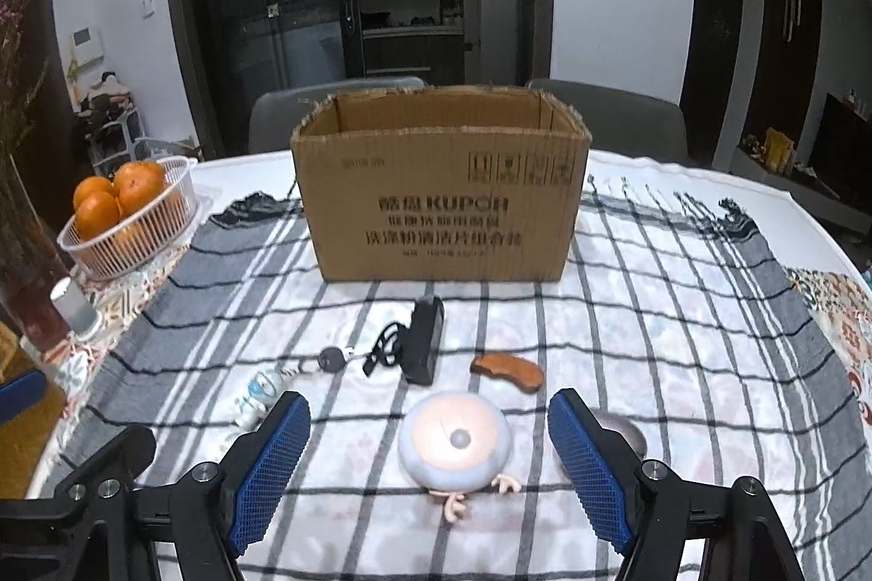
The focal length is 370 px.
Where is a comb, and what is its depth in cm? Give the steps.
Pixel: (507, 373)
Edge pixels: (476, 356), (544, 383)
Apparent span = sqrt((544 - 476)^2 + (383 - 356)^2) = 73 px
True span: about 5.6 cm
Distance from the camera = focal length * true span / apparent span = 370 * 5.6 / 73 = 28.4 cm
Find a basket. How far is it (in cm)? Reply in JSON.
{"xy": [125, 235], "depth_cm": 36.4}
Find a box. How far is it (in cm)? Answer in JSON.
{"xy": [440, 201], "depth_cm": 28.6}
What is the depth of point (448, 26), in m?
2.61
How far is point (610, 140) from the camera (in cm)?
60.9
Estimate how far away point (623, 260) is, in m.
0.37
